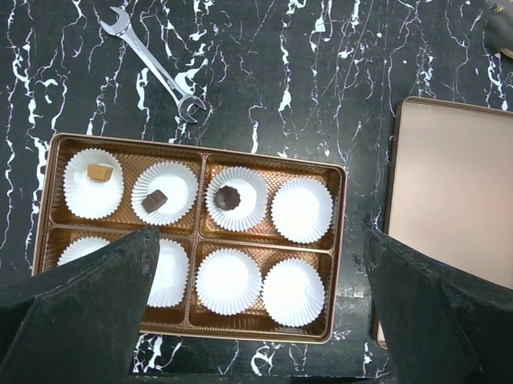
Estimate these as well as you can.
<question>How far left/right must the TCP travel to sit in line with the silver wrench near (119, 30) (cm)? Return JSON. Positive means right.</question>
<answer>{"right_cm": -17.6}</answer>
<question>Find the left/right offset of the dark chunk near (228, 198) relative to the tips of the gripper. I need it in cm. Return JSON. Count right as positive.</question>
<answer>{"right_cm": -4.1}</answer>
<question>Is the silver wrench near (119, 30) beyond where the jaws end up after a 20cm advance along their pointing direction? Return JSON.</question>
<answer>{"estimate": true}</answer>
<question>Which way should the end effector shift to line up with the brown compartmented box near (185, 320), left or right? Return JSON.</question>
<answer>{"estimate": "left"}</answer>
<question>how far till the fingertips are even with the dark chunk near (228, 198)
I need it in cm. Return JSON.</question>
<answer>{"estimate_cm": 17.4}</answer>
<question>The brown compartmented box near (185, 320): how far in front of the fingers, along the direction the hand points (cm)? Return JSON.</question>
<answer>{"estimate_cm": 5.1}</answer>
